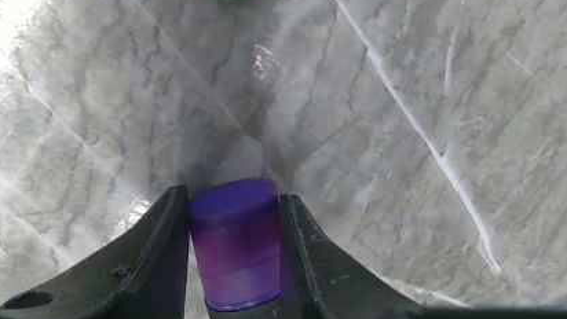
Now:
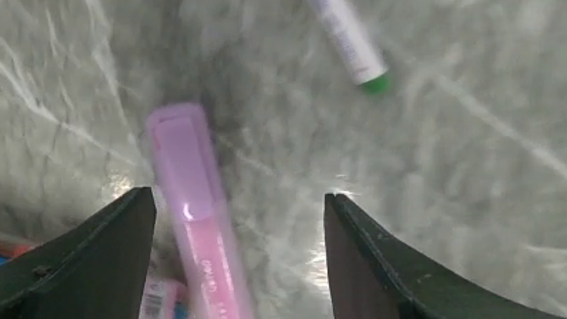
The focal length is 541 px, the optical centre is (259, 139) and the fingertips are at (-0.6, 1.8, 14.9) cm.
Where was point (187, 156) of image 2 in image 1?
out of view
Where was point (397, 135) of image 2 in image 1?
[244, 74]
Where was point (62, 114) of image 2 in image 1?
out of view
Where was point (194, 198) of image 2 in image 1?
out of view
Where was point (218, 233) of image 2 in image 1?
out of view
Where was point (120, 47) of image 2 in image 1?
out of view
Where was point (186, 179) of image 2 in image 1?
out of view
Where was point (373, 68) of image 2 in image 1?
out of view
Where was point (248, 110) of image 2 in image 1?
out of view
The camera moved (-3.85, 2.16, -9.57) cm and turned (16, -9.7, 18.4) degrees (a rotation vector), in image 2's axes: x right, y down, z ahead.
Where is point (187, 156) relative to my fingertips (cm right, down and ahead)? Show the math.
Match in image 1: out of view, so can't triangulate
Estimated depth ≈ 20.9 cm
Right of the camera = (x - centre x) * depth / focal length = (187 - 259) * 20.9 / 541 = -2.8 cm
Down from the camera = (y - centre y) * depth / focal length = (156 - 139) * 20.9 / 541 = 0.7 cm
From the fingertips = (right, down, depth) - fingertips = (-2.8, 0.7, 20.9) - (-0.6, 1.8, 14.9) = (-2.2, -1.1, 6.0) cm
Would closing now pinch that exact spot? no
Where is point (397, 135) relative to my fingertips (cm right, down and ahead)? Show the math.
Match in image 1: (244, 74)
Lens distortion: small
With the camera's turn undone = (244, 74) rotated by (-16, 9.7, -18.4) degrees = (340, 217)
Shift in y = 217 - 135 = 82 px
Pixels from centre = 217 - 139 = 78 px
Depth = (focal length * move down - pixels from centre * move ahead) / shift = (541 * 2.16 - 78 * (-9.57)) / 82 = (1168.56 - (-746.46)) / 82 = 1915.02 / 82 = 23.4 cm
Right of the camera = (x - centre x) * depth / focal length = (397 - 259) * 23.4 / 541 = 6.0 cm
Down from the camera = (y - centre y) * depth / focal length = (135 - 139) * 23.4 / 541 = -0.2 cm
From the fingertips = (right, down, depth) - fingertips = (6.0, -0.2, 23.4) - (-0.6, 1.8, 14.9) = (6.6, -2.0, 8.5) cm
Would closing now pinch that exact spot? no
